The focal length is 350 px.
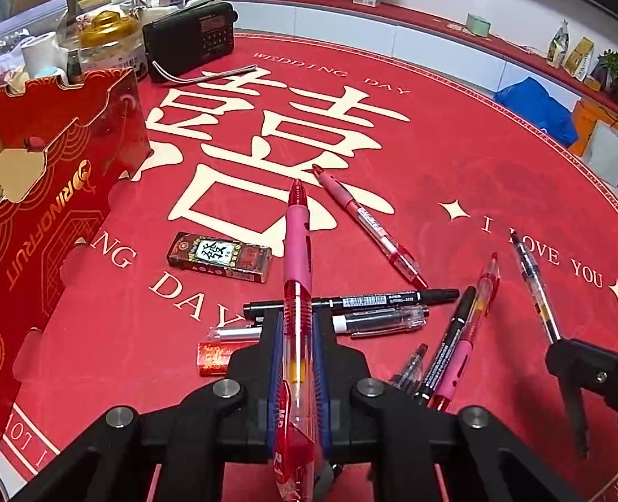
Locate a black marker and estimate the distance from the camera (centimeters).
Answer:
[361, 301], 20.6 centimeters

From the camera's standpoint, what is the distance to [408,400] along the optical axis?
77 mm

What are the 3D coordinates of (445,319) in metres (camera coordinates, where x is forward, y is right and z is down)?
(0.212, 0.089, 0.045)

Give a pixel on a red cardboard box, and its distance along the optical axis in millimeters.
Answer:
(11,232), 142 millimeters

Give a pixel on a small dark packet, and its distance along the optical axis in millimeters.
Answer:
(220, 255), 220 millimeters

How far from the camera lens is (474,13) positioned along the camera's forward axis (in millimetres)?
1360

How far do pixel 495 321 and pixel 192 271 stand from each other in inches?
8.28

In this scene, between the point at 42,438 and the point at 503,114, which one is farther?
the point at 503,114

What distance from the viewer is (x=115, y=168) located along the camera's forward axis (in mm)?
245

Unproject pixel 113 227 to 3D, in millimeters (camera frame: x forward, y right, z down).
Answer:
(241, -153, -17)

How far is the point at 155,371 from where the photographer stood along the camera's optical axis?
0.581 feet

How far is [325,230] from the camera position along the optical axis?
0.833ft

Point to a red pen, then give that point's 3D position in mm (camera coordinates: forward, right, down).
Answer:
[364, 224], at (254, 41, -19)

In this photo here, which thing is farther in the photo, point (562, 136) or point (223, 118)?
point (562, 136)

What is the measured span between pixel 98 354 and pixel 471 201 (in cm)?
31.7

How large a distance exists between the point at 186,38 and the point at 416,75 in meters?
0.352

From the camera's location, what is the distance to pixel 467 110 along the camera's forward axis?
415 millimetres

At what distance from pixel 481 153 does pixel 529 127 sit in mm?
165

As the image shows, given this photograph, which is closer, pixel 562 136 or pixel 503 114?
pixel 503 114

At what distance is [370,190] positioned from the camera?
28.7cm

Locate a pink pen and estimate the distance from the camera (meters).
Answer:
(465, 334), 0.196 meters

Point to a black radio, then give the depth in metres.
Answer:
(191, 35), 0.402 metres

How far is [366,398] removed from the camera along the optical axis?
0.078 m
